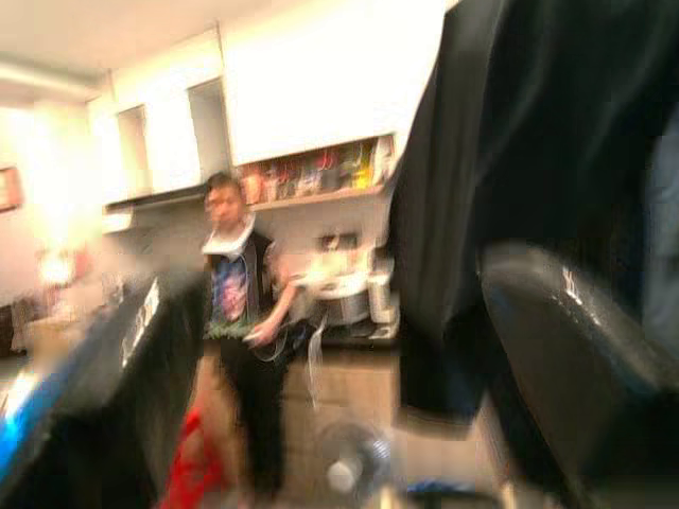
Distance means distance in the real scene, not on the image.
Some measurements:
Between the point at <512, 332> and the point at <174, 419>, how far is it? Approximately 0.069 metres.
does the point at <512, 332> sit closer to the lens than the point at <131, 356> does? Nope.
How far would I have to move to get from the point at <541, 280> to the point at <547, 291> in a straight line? Approximately 0.004 metres.
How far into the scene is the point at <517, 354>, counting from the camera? Approximately 0.093 metres.
